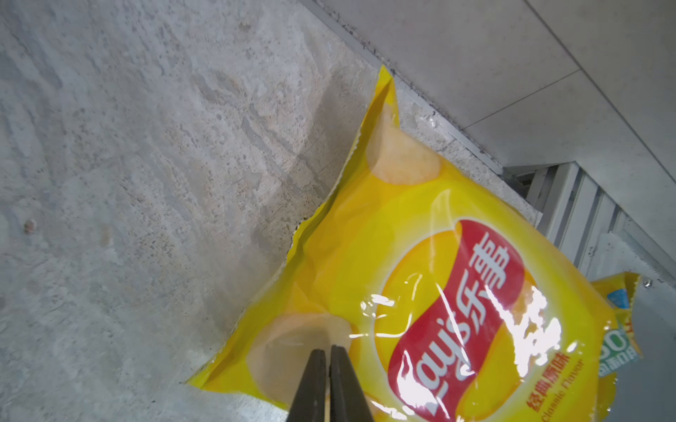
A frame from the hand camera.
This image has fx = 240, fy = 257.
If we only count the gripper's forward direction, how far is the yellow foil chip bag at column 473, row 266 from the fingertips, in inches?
0.6 in
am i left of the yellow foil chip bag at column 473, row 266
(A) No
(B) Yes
B
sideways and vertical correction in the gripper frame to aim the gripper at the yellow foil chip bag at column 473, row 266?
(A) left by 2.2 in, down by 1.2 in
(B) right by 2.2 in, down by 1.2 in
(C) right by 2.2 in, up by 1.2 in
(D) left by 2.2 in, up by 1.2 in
C
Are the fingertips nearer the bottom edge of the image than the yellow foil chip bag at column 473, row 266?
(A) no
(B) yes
B
